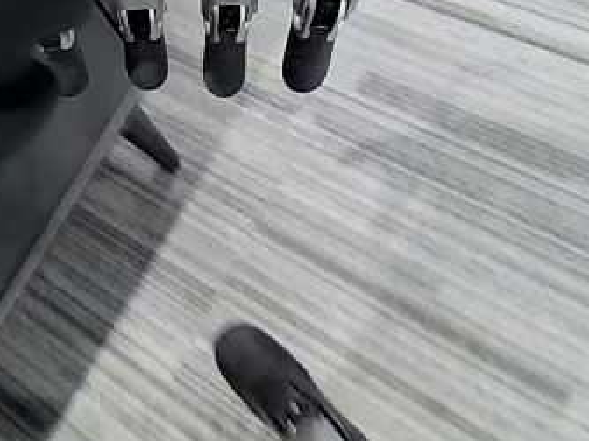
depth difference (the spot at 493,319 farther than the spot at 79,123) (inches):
9.6
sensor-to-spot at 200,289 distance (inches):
24.7
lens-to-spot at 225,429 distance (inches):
23.4
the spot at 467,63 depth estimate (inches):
26.3
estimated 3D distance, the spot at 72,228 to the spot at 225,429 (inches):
11.6
